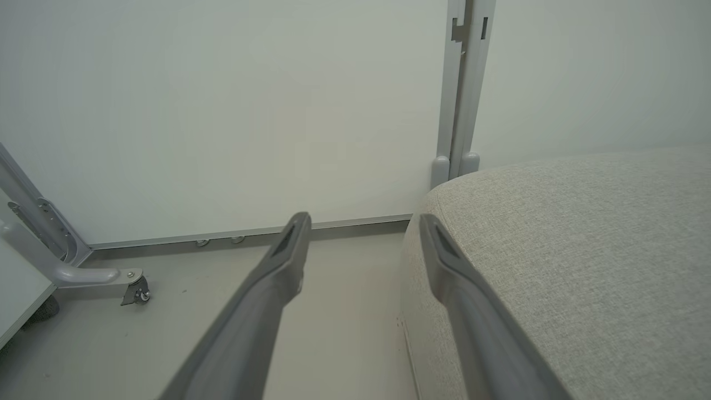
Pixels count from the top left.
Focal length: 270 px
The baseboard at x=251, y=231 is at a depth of 75.4 centimetres.
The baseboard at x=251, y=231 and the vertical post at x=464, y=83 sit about 63.8 centimetres from each other.
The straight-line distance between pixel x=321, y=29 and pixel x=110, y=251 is 95.2 centimetres.
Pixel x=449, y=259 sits 8.2 centimetres from the camera.
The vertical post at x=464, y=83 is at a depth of 55.2 centimetres.
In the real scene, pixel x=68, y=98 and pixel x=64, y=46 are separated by 10.5 centimetres, point to point.
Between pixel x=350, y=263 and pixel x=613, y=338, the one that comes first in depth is pixel x=613, y=338.
